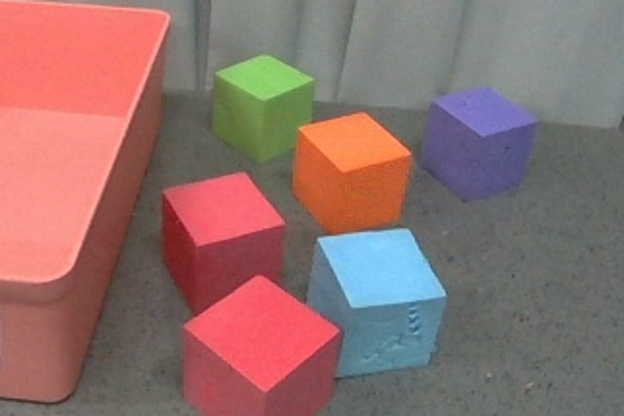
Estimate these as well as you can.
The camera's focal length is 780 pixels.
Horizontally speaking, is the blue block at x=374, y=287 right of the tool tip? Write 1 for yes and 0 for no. 1
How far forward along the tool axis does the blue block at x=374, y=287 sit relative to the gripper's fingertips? 10.4 in along the approach axis.
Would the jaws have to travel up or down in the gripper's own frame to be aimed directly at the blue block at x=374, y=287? You'd move down.
